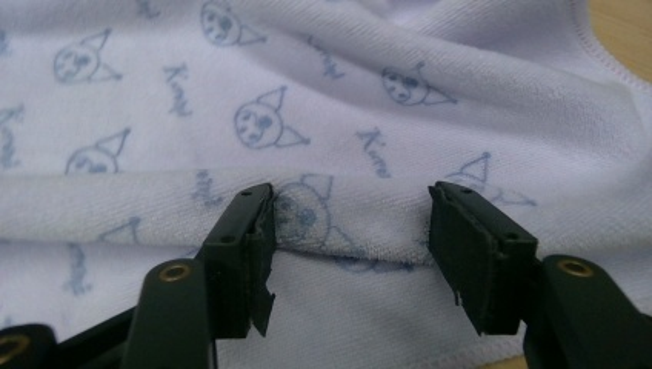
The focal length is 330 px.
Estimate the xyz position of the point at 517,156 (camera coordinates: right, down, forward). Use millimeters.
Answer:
(72, -11, 124)

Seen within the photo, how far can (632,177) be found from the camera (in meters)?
0.110

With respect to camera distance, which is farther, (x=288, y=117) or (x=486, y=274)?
(x=288, y=117)

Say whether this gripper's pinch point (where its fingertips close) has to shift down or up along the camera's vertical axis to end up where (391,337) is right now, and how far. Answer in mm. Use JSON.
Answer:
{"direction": "down", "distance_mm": 36}

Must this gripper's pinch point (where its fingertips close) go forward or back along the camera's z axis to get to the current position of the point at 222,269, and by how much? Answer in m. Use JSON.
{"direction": "back", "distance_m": 0.041}

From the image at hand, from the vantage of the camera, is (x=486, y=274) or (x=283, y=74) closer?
(x=486, y=274)

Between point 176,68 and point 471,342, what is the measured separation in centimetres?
15.6

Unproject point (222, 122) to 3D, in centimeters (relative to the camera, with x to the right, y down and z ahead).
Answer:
(-4.1, -2.5, 13.4)

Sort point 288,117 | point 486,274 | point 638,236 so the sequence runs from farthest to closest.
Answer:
point 288,117 > point 638,236 > point 486,274

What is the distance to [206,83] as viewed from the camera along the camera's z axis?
0.470 feet

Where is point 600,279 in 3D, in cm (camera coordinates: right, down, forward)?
(5.3, 1.8, 6.4)

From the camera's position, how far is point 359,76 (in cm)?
13.8

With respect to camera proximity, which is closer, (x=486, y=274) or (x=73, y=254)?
(x=486, y=274)

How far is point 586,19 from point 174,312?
0.182 m

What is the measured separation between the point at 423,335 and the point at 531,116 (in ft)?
0.295

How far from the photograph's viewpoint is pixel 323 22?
0.471ft

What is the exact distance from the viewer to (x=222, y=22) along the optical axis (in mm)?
151

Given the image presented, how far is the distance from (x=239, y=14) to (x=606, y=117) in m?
0.152

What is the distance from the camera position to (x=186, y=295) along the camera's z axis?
0.198 ft

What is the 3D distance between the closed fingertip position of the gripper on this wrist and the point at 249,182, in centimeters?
3.7

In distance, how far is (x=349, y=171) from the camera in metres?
0.124

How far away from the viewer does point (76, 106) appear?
0.465ft

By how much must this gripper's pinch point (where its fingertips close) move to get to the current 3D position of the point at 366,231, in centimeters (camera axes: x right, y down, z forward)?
(0.5, 0.7, -0.4)

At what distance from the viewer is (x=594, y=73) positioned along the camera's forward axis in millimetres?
135

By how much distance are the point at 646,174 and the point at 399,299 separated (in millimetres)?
92

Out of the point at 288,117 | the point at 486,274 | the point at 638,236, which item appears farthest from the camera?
the point at 288,117

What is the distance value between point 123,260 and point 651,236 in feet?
0.538
